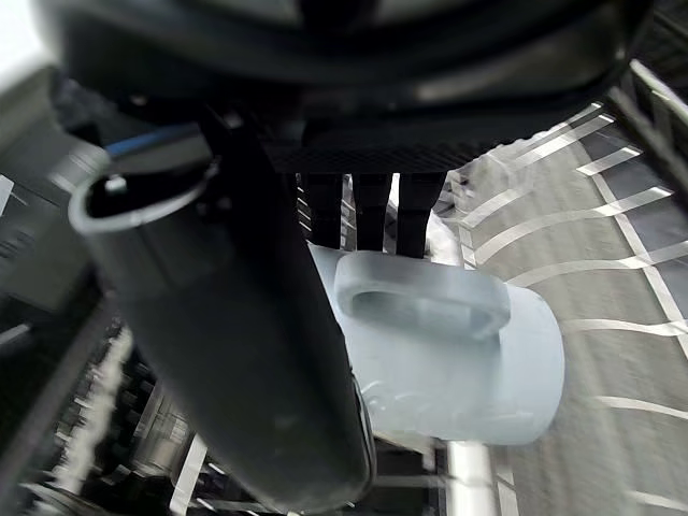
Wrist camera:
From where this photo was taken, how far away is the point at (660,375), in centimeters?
48.7
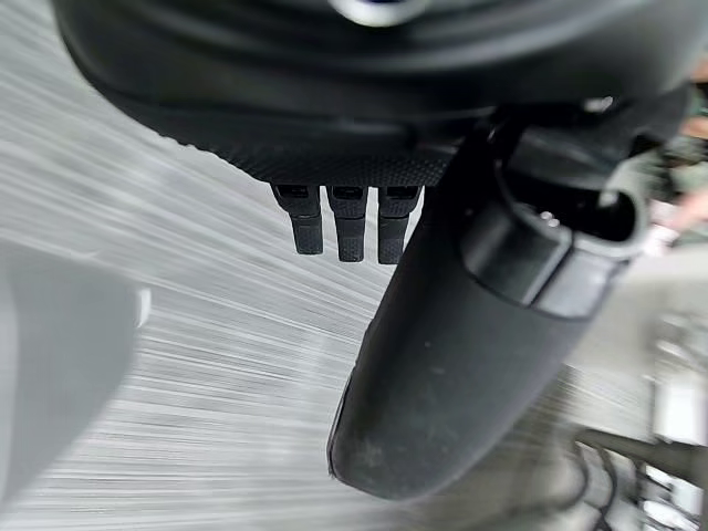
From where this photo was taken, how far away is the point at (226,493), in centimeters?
66.0
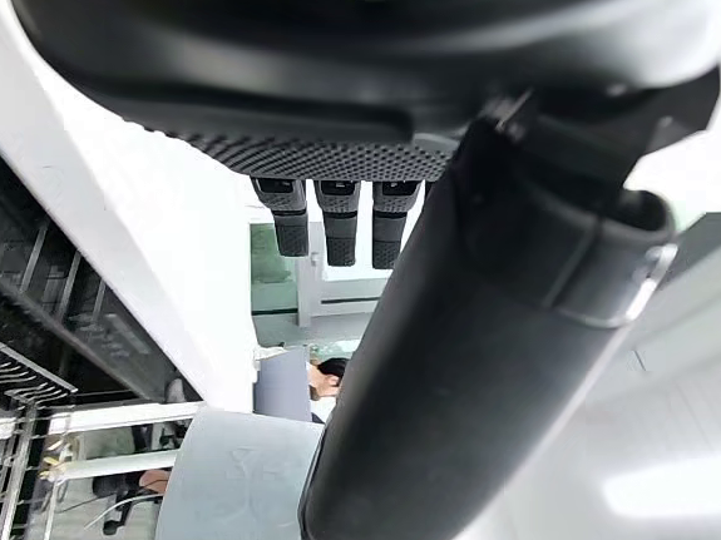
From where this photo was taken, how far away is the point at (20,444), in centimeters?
57.2
